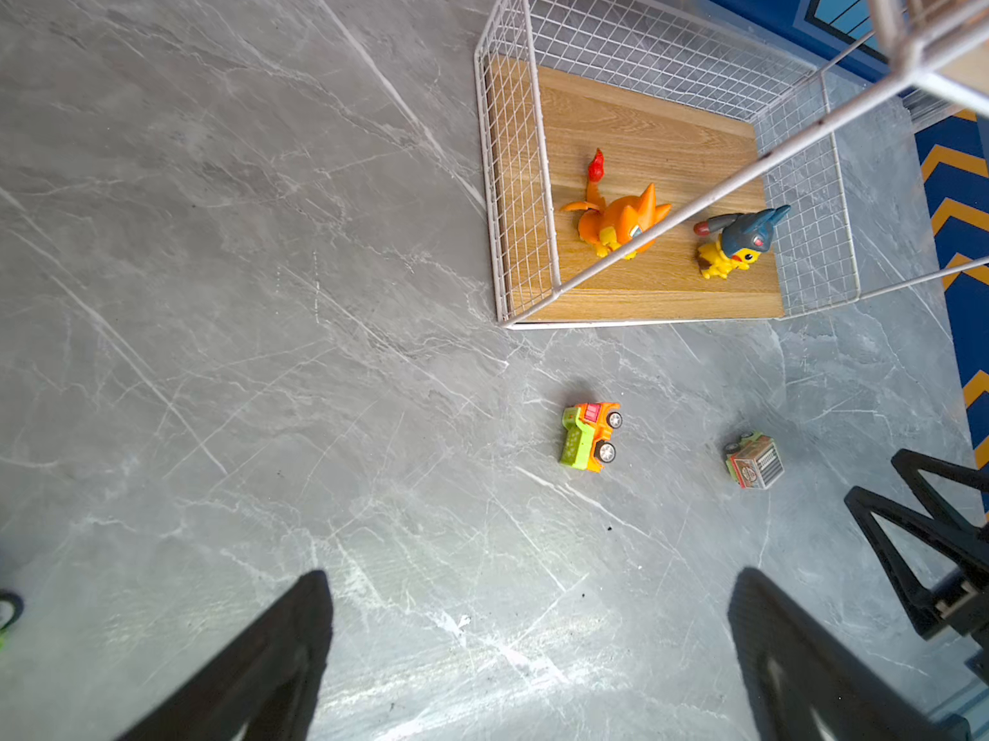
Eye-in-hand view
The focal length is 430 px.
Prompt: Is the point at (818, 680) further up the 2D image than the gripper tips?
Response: no

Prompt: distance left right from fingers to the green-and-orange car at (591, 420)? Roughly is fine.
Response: right 4cm

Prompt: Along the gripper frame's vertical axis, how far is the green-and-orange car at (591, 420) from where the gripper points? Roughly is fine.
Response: down 9cm

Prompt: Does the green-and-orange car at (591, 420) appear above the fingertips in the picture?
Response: yes

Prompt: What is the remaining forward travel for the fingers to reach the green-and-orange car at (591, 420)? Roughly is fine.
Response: 18cm

